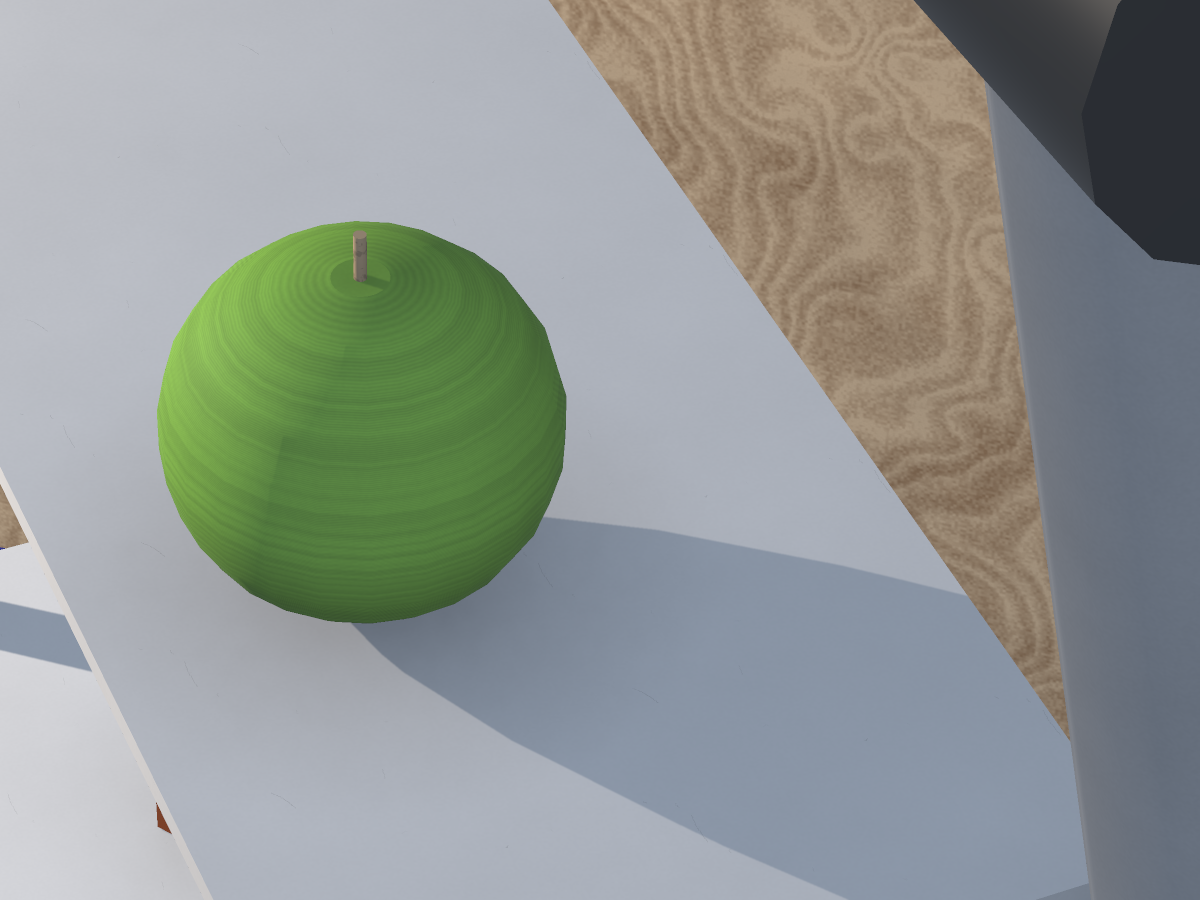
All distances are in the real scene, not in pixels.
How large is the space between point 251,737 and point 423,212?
15.9 cm

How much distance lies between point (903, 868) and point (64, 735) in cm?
32.4

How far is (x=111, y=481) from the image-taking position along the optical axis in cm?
89.6

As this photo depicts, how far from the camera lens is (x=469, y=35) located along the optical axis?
3.307 feet

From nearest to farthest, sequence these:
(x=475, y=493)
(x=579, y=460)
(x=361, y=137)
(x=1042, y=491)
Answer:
(x=1042, y=491) → (x=475, y=493) → (x=579, y=460) → (x=361, y=137)

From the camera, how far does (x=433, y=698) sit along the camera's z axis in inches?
33.57

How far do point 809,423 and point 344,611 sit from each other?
0.120 metres

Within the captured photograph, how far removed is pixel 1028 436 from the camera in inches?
66.41

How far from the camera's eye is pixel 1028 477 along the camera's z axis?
1.700 m

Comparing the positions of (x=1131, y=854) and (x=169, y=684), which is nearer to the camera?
(x=1131, y=854)

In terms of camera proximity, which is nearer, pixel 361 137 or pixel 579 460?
pixel 579 460

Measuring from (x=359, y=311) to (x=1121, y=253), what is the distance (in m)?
0.249

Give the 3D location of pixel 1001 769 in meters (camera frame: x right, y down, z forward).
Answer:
(0.075, 0.059, 0.842)

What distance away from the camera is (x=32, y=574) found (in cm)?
113.1

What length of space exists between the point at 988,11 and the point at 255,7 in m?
0.465

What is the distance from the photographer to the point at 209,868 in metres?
0.819

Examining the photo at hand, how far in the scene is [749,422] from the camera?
2.996 feet

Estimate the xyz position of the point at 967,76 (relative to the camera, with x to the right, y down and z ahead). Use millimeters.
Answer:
(129, -131, 1588)

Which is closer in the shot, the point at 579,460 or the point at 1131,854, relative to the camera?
the point at 1131,854

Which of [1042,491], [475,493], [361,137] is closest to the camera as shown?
[1042,491]

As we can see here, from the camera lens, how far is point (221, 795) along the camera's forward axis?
833 millimetres

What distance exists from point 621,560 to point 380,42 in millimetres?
175

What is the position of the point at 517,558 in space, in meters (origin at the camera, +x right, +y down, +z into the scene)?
(-0.016, 0.021, 0.882)
